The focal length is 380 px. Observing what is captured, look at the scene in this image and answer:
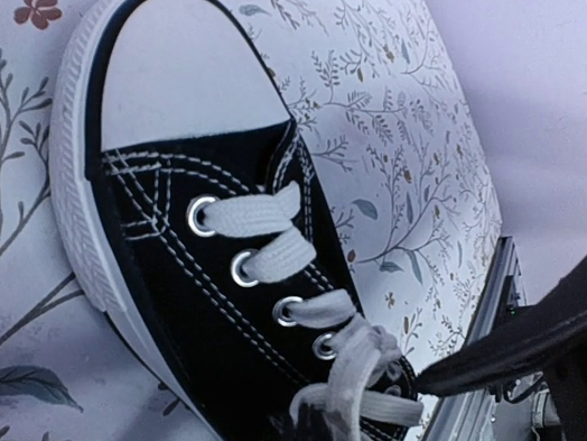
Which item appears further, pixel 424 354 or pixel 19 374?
pixel 424 354

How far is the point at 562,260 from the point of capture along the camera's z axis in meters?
0.541

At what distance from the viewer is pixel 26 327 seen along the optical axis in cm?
7.9

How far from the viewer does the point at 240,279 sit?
0.296ft

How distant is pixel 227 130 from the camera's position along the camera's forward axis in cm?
9.4

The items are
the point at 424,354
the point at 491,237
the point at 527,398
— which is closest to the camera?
the point at 424,354

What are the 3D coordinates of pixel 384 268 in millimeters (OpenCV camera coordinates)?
(53, 28, 218)

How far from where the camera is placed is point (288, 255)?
0.092 m

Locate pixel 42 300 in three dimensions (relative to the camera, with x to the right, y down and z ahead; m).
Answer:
(-0.066, 0.020, 0.084)

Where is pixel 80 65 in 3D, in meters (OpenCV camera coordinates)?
(-0.049, -0.036, 0.075)

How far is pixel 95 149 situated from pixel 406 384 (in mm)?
116

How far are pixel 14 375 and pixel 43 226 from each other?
40 millimetres

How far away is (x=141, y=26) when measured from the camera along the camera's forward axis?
80 millimetres

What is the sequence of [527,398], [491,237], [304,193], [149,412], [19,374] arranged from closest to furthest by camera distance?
[19,374]
[149,412]
[304,193]
[491,237]
[527,398]

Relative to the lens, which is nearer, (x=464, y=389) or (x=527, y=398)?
(x=464, y=389)

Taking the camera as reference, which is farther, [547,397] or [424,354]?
[547,397]

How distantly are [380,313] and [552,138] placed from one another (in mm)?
480

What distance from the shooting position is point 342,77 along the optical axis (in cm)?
22.7

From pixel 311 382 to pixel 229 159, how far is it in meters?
0.066

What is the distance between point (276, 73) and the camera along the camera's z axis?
0.584ft

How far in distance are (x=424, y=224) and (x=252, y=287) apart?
0.214 metres

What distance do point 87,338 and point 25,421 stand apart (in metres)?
0.030

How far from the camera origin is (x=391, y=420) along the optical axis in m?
0.104
